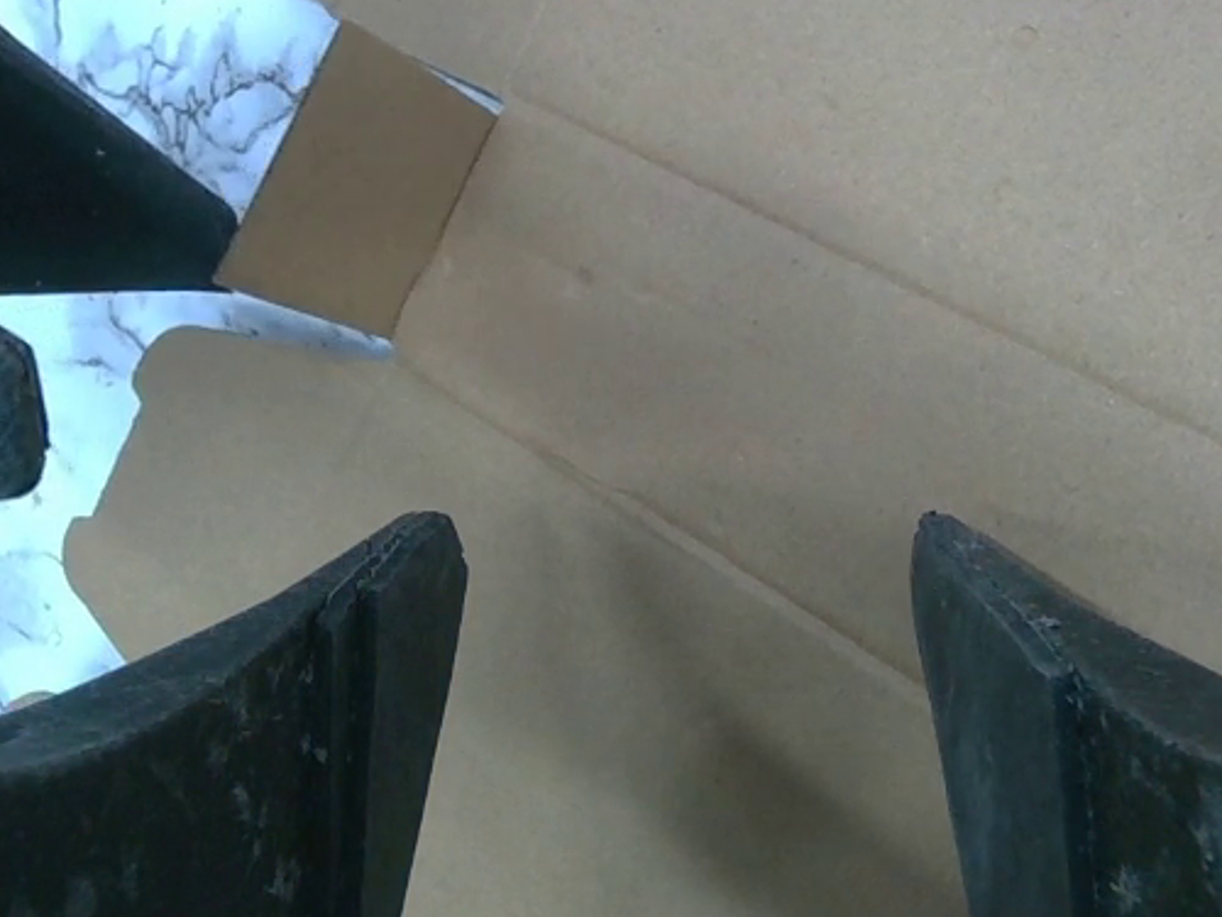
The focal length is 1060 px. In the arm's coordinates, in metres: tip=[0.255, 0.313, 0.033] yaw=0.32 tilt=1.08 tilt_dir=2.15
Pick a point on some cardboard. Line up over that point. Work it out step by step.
Cardboard: pixel (1105, 179)
Where the gripper would land: (740, 541)
Error right in the image ≈ 0.057 m
Error up in the image ≈ 0.048 m
Image right, in the arm's axes = (cos(yaw), sin(yaw)) = (cos(0.32), sin(0.32)) = (0.949, 0.315)
Image up, in the arm's axes = (-sin(yaw), cos(yaw)) = (-0.315, 0.949)
Move = error right * image right + error up * image up = 0.057 * (0.949, 0.315) + 0.048 * (-0.315, 0.949) = (0.039, 0.064) m
Goal = tip + move = (0.255, 0.313) + (0.039, 0.064) = (0.294, 0.377) m
Length of the move = sqrt(0.039^2 + 0.064^2) = 0.075 m
Lined up before the move (within 0.02 m)? 0.075 >= 0.02, so no
